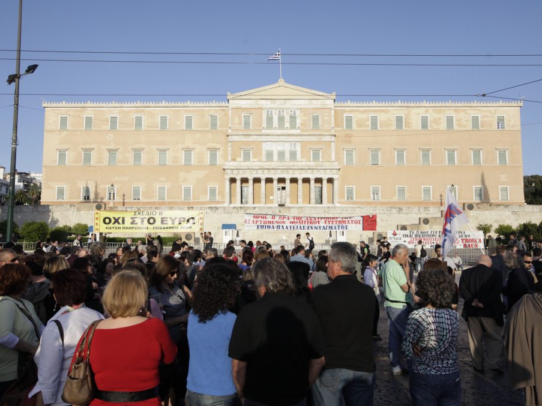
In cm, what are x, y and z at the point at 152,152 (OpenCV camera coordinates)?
(-1098, -466, 4476)

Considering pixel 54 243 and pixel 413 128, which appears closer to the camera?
pixel 54 243

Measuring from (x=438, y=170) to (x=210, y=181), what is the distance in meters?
21.1

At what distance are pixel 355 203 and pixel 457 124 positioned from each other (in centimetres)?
1220

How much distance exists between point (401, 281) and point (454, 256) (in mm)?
9962

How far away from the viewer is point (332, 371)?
11.8ft

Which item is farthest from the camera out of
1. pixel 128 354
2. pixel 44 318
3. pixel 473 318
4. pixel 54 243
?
pixel 54 243

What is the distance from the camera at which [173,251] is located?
11019mm

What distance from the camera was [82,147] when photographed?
44741 millimetres

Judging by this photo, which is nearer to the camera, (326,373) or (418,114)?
(326,373)

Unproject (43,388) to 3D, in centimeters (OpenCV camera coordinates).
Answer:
(-150, 123, 321)

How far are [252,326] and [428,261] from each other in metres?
3.40

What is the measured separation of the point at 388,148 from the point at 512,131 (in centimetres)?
1159

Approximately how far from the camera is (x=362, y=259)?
15677mm

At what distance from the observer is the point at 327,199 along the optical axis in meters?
43.2

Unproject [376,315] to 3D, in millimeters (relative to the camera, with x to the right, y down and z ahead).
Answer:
(1151, 1229, 5245)

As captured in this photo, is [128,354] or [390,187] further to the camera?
[390,187]

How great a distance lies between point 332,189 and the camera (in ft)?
143

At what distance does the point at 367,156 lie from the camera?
44.6 m

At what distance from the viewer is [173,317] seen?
456 centimetres

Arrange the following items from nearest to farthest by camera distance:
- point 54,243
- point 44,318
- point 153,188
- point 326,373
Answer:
point 326,373, point 44,318, point 54,243, point 153,188

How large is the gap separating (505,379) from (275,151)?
38.6 meters

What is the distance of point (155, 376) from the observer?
3.06 meters
